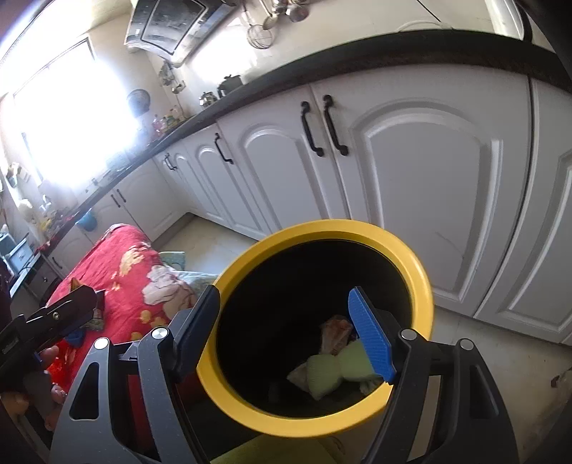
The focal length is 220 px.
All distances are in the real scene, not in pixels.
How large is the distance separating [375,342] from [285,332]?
0.344m

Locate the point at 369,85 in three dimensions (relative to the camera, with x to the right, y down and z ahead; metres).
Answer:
(0.138, -0.241, 0.276)

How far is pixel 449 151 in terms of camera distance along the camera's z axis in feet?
0.842

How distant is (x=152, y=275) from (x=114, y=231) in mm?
507

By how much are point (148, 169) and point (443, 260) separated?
6.262 feet

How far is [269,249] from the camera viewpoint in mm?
323

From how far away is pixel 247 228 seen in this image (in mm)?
1082

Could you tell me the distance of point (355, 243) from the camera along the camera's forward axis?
280 millimetres

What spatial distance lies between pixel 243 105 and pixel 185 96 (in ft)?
5.366

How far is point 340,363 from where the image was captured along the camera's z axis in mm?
296

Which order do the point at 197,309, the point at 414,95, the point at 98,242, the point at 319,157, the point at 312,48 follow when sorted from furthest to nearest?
the point at 312,48 > the point at 98,242 > the point at 319,157 > the point at 414,95 > the point at 197,309

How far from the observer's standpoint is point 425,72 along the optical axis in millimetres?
197

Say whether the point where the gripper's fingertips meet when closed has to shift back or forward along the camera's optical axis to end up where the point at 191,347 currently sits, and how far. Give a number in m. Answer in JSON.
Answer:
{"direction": "back", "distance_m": 0.056}

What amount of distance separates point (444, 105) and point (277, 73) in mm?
302

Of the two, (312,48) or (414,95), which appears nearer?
(414,95)

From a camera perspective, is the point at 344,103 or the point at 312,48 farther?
the point at 312,48

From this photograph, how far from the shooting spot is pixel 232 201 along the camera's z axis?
97.0 centimetres

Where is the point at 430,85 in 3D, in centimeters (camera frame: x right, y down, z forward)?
(21.0, -21.5, 20.8)

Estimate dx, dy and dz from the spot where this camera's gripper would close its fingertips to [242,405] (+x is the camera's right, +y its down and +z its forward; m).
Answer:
(-0.039, 0.121, 0.024)

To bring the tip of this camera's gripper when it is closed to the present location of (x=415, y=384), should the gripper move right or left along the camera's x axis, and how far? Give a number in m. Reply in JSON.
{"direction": "right", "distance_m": 0.039}

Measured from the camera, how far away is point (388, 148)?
0.338 m

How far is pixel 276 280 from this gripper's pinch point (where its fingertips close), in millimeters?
219

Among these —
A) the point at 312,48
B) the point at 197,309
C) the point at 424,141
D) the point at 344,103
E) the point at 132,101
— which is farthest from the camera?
the point at 132,101

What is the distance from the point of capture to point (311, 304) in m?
0.398

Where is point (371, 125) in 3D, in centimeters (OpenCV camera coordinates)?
(15.3, -19.1, 32.9)

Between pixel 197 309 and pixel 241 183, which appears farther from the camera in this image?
pixel 241 183

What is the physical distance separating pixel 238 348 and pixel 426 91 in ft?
1.527
